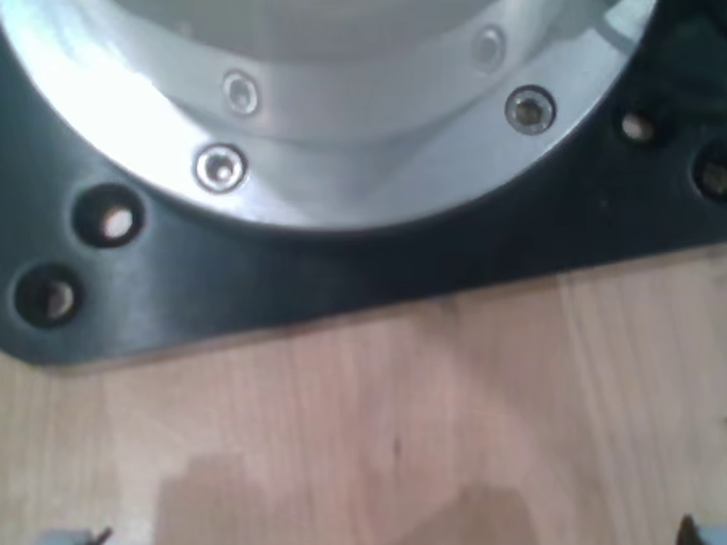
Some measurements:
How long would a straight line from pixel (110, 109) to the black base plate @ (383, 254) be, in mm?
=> 52 mm
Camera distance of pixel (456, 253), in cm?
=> 17.4 cm
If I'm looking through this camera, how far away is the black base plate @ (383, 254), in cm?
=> 17.4 cm
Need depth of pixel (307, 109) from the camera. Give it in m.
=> 0.160 m
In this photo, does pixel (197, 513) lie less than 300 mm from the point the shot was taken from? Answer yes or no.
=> yes
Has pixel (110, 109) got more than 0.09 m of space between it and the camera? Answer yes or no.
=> yes
